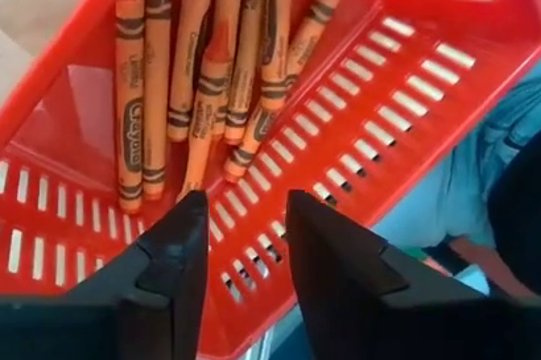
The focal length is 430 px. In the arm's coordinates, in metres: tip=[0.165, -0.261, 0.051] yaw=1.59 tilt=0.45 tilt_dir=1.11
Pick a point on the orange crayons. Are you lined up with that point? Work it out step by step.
Orange crayons: pixel (217, 42)
Spot straight below the gripper: (179, 115)
Gap right in the image: about 0.013 m
Gap up in the image: about 0.026 m
Image right, in the arm's axes = (cos(yaw), sin(yaw)) = (cos(1.59), sin(1.59)) = (-0.019, 1.000)
Image up, in the arm's axes = (-sin(yaw), cos(yaw)) = (-1.000, -0.019)
Move = gap right * image right + gap up * image up = 0.013 * (-0.019, 1.000) + 0.026 * (-1.000, -0.019) = (-0.026, 0.013) m
New position = tip + move = (0.165, -0.261) + (-0.026, 0.013) = (0.139, -0.248) m
Length of the move = sqrt((-0.026)^2 + 0.013^2) = 0.029 m
Lined up (within 0.02 m)? 0.029 >= 0.02, so no
